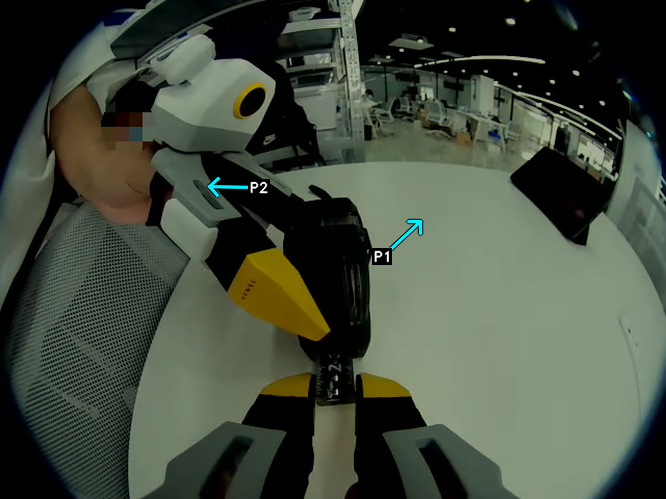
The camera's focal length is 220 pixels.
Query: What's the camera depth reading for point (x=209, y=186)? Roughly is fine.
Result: It's about 10 centimeters away.
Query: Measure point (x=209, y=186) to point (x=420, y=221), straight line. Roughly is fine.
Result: Roughly 24 centimeters.
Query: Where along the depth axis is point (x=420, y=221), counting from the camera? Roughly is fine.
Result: That's 26 centimeters.
